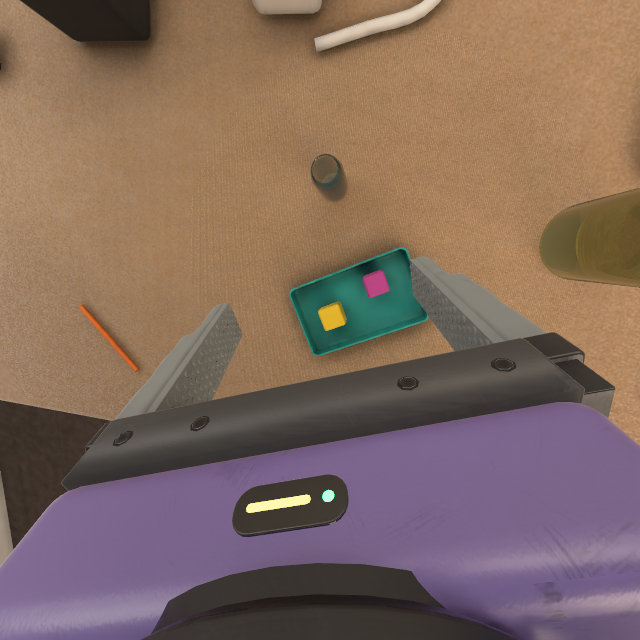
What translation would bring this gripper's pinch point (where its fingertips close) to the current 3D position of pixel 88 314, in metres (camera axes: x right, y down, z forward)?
(-0.410, 0.003, 0.345)

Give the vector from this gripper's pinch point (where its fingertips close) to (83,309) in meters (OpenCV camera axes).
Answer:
(-0.418, -0.006, 0.344)

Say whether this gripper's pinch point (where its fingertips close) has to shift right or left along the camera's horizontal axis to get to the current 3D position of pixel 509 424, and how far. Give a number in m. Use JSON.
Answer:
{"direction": "right", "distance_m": 0.032}

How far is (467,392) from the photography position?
0.200ft

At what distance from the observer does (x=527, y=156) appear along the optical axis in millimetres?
385

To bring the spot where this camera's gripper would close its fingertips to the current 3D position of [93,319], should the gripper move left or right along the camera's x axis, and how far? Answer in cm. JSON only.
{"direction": "left", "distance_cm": 40.2}

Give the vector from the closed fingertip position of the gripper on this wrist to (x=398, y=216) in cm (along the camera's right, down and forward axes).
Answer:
(11.0, -13.4, 23.9)

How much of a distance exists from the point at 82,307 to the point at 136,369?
0.143m

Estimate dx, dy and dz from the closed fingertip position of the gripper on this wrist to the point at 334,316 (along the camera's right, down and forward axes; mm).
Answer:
(20, 8, 244)

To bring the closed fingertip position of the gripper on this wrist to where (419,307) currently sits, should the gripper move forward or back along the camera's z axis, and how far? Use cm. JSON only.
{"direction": "forward", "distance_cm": 25.6}

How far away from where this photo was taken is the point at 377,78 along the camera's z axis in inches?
15.53

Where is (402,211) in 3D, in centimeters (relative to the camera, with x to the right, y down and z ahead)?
(11.6, -15.3, 42.2)

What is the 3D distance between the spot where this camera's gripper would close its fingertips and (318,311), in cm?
24.9

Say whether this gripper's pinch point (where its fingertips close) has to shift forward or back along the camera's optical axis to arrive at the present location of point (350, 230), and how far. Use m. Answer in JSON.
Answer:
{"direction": "forward", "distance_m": 0.253}

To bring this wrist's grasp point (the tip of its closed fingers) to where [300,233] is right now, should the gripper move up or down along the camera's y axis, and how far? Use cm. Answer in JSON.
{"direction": "up", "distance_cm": 11.7}

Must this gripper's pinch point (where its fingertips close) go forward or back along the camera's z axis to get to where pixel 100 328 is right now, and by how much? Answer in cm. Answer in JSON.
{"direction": "forward", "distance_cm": 34.6}

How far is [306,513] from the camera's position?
0.046m

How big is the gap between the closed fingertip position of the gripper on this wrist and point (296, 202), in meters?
0.305
